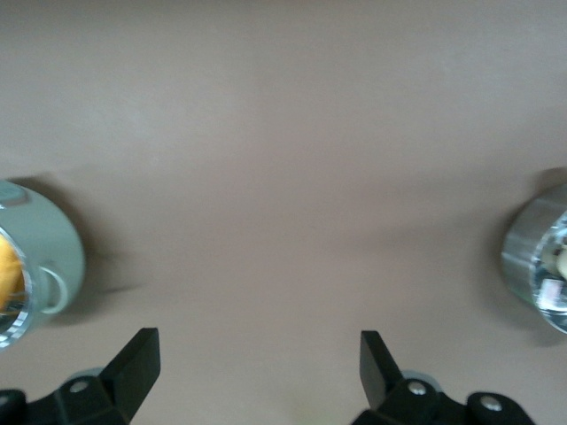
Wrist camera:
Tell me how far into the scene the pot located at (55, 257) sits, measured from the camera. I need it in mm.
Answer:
About 504 mm.
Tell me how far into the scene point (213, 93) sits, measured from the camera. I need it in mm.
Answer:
About 530 mm.
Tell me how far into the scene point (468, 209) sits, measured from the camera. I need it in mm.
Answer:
About 562 mm.
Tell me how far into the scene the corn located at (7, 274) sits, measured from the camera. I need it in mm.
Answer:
About 548 mm.
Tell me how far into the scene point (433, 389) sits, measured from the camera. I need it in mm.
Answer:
About 103 mm.
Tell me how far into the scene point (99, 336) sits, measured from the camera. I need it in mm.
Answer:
About 629 mm.
